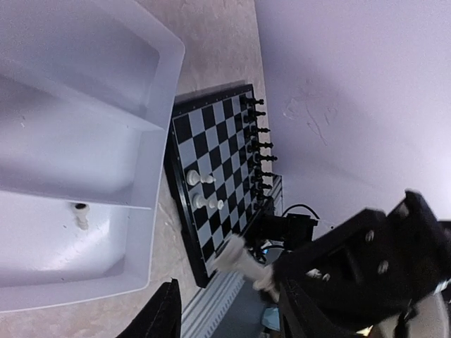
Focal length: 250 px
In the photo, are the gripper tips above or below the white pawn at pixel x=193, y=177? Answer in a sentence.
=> In the photo, the gripper tips are below the white pawn at pixel x=193, y=177.
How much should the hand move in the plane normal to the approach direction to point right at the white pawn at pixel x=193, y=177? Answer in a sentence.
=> It's 1.6in left and 2.3in down.
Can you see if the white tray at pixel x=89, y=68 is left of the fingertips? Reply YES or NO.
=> YES.
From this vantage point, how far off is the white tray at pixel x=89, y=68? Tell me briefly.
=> 7.5in, roughly.
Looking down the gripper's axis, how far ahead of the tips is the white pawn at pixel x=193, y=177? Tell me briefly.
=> The white pawn at pixel x=193, y=177: 8.3in.
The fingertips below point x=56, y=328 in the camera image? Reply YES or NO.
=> NO.
